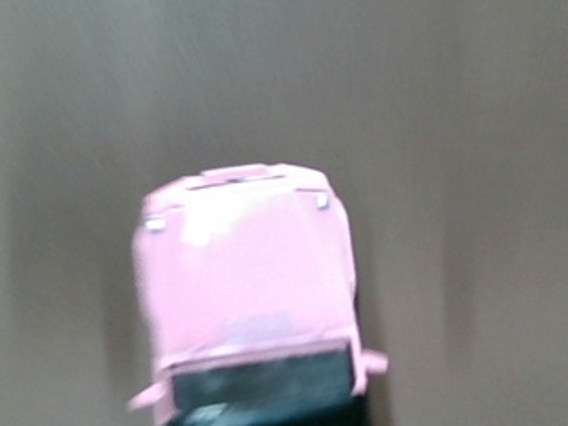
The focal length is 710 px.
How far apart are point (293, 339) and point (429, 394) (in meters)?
0.066

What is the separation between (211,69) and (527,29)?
0.090 m

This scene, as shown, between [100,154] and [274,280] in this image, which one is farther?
[100,154]

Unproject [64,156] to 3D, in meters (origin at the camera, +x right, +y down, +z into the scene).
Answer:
(-0.059, -0.015, 0.193)

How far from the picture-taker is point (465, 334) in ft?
0.647

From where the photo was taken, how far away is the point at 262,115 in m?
0.194

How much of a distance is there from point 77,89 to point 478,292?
0.408 feet

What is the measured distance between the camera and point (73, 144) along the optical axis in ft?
0.632

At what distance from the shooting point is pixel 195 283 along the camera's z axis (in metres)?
0.153

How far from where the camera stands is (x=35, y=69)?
0.192 metres

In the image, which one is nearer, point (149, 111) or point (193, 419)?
point (193, 419)

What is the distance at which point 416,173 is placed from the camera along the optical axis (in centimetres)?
19.6

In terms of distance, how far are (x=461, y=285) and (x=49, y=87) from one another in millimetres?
126

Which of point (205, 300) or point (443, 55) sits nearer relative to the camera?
point (205, 300)

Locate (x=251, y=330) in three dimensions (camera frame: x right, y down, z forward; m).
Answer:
(-0.007, 0.025, 0.150)

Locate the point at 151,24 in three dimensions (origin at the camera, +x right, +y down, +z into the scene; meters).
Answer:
(-0.036, -0.051, 0.193)

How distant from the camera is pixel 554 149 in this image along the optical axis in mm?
198

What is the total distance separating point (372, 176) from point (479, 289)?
4.4cm

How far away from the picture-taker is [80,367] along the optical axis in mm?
193

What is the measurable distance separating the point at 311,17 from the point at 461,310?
0.092 metres

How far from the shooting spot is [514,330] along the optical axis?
198 millimetres
